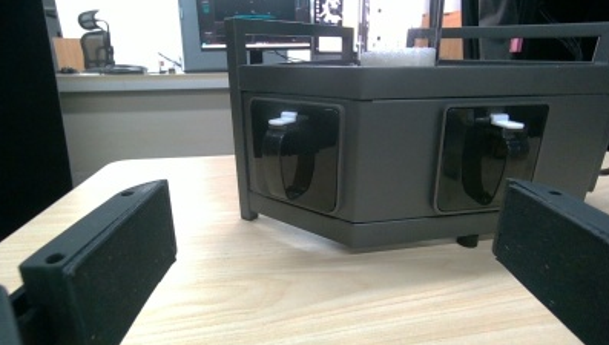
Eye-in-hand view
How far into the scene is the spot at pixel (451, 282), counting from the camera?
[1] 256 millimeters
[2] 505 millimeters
1

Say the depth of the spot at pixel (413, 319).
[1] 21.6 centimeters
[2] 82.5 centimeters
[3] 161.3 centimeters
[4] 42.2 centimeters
1

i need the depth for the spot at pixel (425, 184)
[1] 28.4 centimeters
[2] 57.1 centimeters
1

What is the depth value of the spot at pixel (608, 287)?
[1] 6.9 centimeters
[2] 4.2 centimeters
1

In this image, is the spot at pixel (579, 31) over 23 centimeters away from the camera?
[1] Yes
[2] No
1

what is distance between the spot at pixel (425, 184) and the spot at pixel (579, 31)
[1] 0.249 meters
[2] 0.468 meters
1

